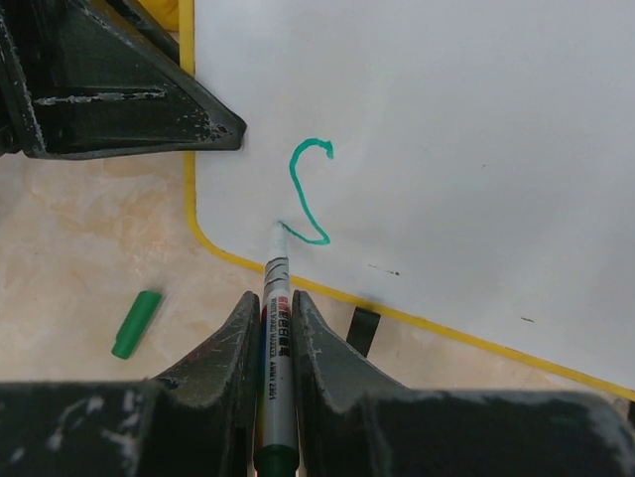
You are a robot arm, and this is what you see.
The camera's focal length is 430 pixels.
Estimate depth: the spot at (268, 229). A rough figure will do.
0.22 meters
How far is the spot at (538, 39) from me, looking through this camera? A rough figure will do.
0.14 meters
Depth estimate for the spot at (528, 381), please. A rough figure will do.
0.24 meters
What's the depth of the spot at (434, 361) in this frame? A rough figure will do.
0.25 meters
Which sits further from the lens, the spot at (198, 145) or the spot at (354, 283)?
the spot at (354, 283)
Estimate how far the spot at (538, 39) lies from the spot at (434, 361) in the physical scene. A rough figure will do.
0.17 meters
